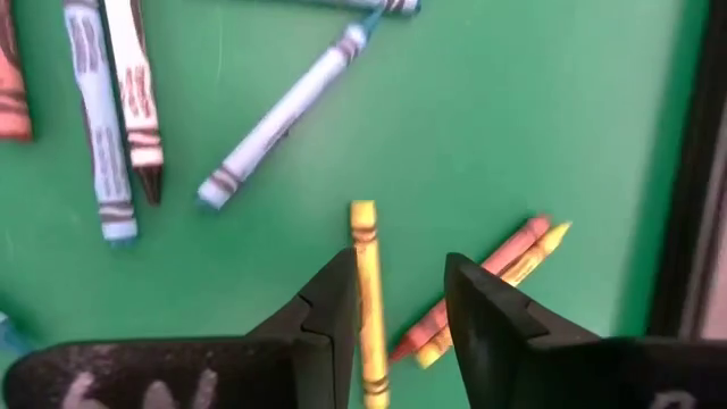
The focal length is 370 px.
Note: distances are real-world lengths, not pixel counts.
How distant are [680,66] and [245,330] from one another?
22.3 cm

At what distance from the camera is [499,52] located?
5.59 inches

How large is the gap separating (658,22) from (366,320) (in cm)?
18.7

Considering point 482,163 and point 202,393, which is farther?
point 482,163

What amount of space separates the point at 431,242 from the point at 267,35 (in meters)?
0.09

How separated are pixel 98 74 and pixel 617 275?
21.2 cm

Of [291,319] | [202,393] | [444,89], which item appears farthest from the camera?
[444,89]

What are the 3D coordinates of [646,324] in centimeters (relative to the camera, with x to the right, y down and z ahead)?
(13.5, 5.8, 17.7)

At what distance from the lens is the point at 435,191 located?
13.7 cm

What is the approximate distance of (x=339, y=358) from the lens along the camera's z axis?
0.07 m

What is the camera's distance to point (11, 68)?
94mm

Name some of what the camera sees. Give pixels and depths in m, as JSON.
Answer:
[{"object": "yellow crayon", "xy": [526, 268], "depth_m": 0.144}]

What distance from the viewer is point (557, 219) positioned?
0.512 feet

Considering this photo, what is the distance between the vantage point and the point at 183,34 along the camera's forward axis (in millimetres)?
107

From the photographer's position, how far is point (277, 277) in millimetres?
121

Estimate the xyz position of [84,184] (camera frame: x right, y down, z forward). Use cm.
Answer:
(-8.0, -0.6, 10.3)

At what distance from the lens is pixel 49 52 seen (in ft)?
0.32

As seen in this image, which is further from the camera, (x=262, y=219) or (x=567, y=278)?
(x=567, y=278)
